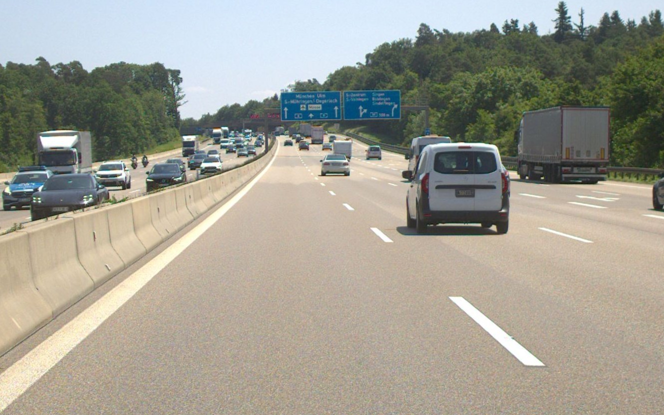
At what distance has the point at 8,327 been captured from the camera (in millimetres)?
13115

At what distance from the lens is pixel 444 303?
17.9 m

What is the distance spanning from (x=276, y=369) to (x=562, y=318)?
4.80m

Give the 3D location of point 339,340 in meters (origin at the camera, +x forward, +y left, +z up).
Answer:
(14.17, -0.06, -1.09)

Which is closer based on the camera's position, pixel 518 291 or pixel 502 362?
pixel 502 362

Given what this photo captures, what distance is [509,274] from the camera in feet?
72.8

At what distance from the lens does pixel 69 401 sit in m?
10.6

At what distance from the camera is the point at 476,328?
1526 centimetres

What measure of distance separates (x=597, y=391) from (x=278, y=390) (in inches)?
82.5

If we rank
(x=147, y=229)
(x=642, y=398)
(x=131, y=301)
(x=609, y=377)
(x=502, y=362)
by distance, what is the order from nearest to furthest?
(x=642, y=398), (x=609, y=377), (x=502, y=362), (x=131, y=301), (x=147, y=229)

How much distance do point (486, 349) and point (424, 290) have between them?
18.7 feet

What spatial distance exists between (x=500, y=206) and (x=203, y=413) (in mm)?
22331

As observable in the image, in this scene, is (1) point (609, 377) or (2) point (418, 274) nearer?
(1) point (609, 377)

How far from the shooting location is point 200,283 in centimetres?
2036

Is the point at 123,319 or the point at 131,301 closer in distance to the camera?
the point at 123,319

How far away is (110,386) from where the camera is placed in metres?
11.4

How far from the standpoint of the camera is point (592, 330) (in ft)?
49.6

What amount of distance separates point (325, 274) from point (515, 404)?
1125 centimetres

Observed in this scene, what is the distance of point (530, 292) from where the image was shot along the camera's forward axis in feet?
63.0

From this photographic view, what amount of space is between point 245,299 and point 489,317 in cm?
305

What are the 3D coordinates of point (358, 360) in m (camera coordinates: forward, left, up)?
(12.94, -0.20, -1.14)

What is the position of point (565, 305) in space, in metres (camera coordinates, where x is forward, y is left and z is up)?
(17.62, -2.39, -1.00)

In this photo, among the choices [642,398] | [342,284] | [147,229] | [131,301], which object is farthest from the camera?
[147,229]
